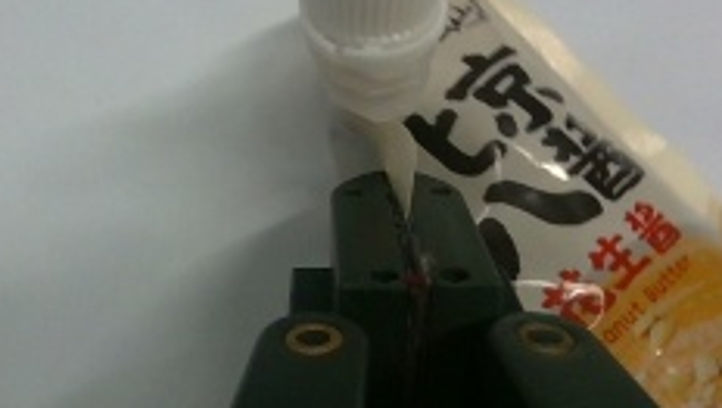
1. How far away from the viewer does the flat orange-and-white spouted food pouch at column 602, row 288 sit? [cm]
8.8
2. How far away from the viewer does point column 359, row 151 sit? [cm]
11.6
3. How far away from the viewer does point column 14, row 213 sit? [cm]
11.7
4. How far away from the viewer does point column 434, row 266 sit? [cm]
7.9
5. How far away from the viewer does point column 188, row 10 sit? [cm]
14.4
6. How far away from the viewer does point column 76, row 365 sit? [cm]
10.6
